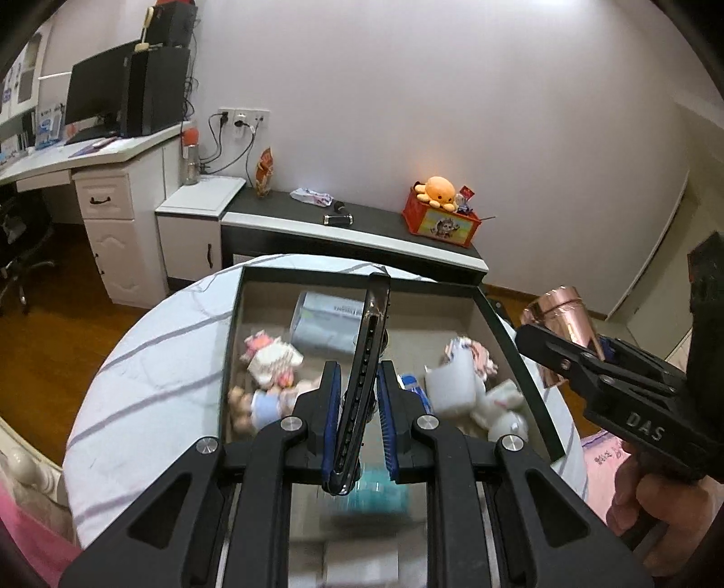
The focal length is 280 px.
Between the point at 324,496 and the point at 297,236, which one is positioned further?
the point at 297,236

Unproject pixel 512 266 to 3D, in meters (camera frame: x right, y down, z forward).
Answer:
(1.059, -0.215, 1.666)

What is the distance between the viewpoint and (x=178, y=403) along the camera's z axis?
7.43 inches

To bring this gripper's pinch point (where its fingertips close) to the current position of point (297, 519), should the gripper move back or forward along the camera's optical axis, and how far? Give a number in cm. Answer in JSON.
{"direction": "forward", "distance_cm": 2.0}

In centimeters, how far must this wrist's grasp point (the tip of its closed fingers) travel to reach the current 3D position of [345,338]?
13.2

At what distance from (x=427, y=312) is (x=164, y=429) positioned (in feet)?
1.01

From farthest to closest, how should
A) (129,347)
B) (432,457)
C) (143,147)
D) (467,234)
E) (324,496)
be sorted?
(467,234), (143,147), (129,347), (324,496), (432,457)

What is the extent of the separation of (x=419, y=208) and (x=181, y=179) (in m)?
1.10

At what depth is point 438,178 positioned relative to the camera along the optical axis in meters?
1.12

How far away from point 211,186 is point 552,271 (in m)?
2.25

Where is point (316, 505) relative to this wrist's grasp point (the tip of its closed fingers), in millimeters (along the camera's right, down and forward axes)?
(-28, 118, 32)

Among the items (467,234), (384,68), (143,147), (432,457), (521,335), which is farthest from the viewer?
(467,234)

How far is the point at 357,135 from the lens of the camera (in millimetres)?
1102

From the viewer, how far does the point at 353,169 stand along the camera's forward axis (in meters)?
1.22

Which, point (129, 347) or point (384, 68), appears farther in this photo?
point (384, 68)

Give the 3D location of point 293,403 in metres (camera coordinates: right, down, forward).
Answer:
(-0.044, 0.076, 0.188)

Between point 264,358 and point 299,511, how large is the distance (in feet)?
0.41

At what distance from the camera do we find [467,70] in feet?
2.85

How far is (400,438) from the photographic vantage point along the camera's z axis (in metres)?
0.07

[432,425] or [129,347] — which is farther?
[129,347]

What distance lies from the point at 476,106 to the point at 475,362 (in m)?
1.29

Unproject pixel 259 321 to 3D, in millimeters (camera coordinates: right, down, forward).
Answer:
(-99, 25, 277)

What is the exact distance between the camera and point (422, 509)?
173mm

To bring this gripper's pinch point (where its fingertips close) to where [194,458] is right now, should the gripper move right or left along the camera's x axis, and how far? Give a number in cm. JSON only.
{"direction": "left", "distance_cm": 4.2}

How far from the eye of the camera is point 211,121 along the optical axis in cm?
96.1

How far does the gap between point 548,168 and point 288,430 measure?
1770 mm

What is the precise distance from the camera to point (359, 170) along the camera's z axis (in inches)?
48.06
